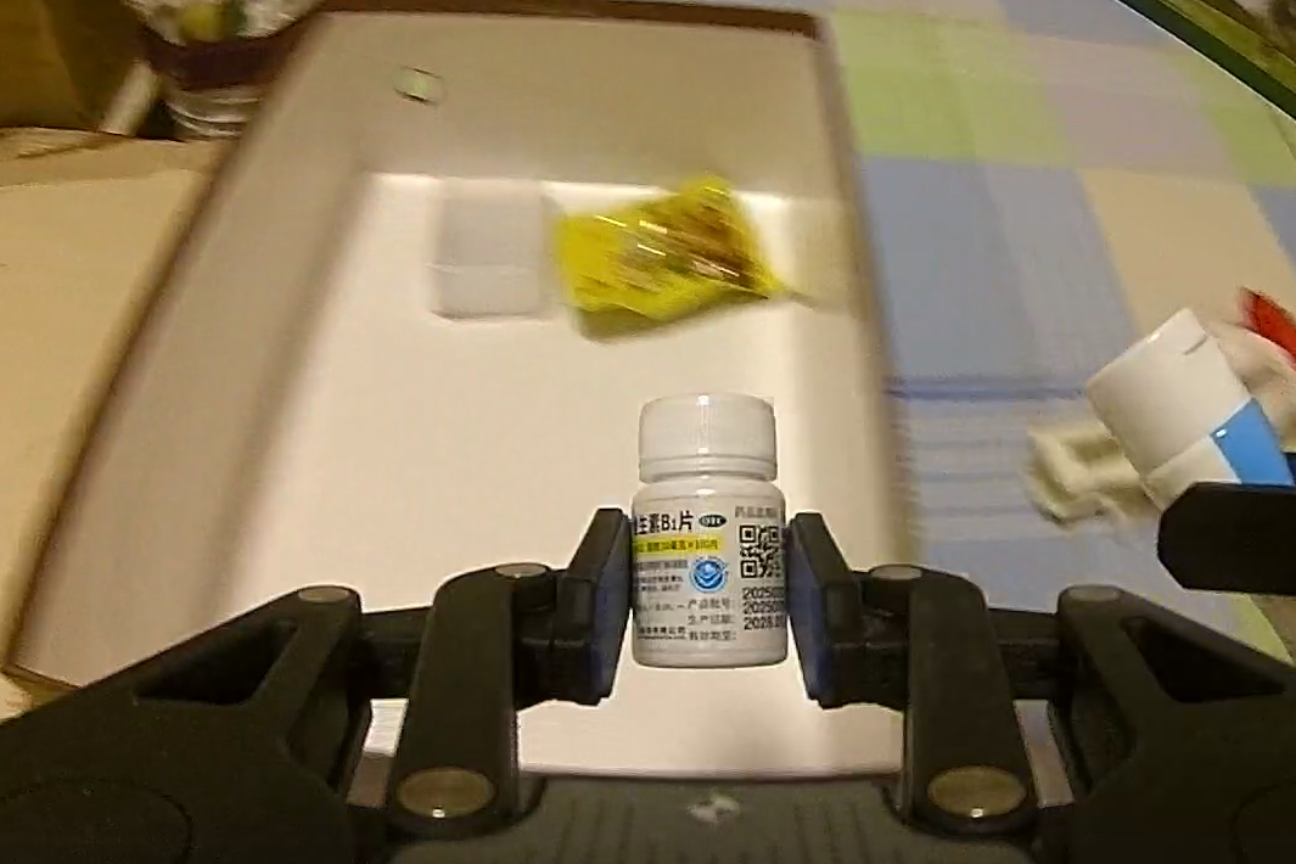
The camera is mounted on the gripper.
If the image were flipped top-to-bottom, would the tube at pixel [1178, 424] lie to the left or right of the yellow packet at pixel [669, 259]?

Right

Treated as a south-up map, would the small white pill bottle at pixel [710, 515] lie to the north of the yellow packet at pixel [669, 259]?

Yes

Which one would leave more free room on a small plate if set down on it, the yellow packet at pixel [669, 259] or the small white pill bottle at pixel [710, 515]?

The small white pill bottle

If someone pokes the left side of the small white pill bottle at pixel [710, 515] from the camera's perspective, does it slide closer or farther with respect to the tube at pixel [1178, 424]?

Closer

If you crop this photo from the top edge downward, is the tube at pixel [1178, 424] the last of the two to be cut away, compared with the yellow packet at pixel [669, 259]?

Yes

Which half of the frame is the worse place to drop a tool that must not touch the part of the open white-lined box at pixel [274, 320], right or left?

Left

